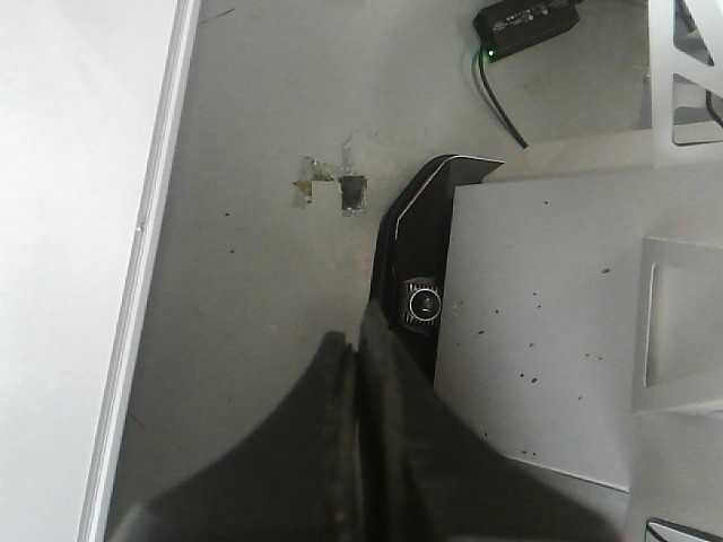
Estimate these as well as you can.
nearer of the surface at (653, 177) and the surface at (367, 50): surface at (653, 177)
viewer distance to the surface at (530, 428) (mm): 619
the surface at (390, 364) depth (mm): 102
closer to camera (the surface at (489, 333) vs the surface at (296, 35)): surface at (489, 333)
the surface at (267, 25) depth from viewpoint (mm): 1049
